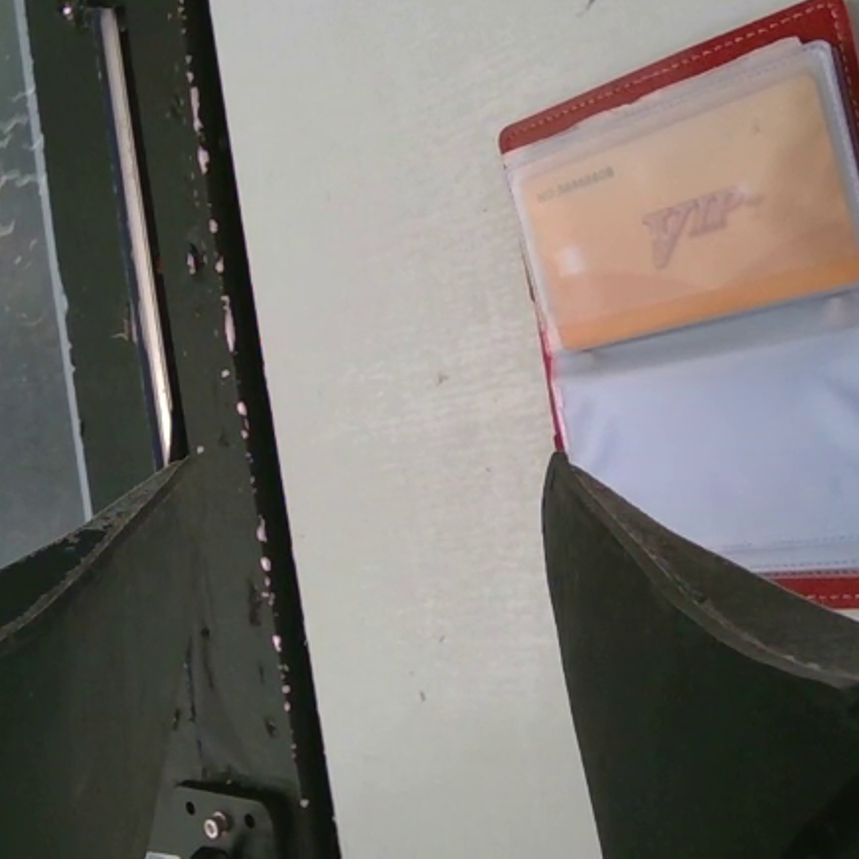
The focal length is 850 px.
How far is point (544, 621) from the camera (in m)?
0.284
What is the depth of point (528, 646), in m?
0.288
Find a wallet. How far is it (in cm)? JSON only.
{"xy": [741, 393], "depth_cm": 23.5}
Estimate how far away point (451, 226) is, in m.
0.299
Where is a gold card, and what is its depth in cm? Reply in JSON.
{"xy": [696, 222], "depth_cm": 23.5}
